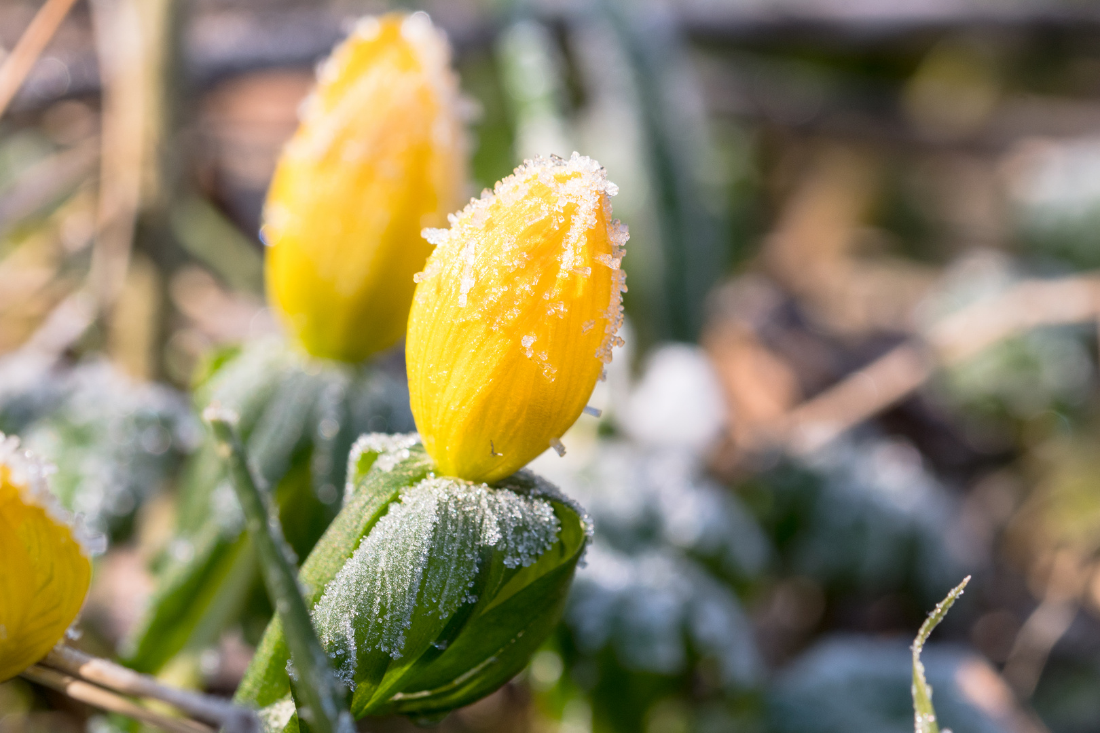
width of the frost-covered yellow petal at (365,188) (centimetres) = 1
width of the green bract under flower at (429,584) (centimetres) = 2
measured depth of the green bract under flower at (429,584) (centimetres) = 7
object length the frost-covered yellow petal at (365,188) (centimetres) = 2
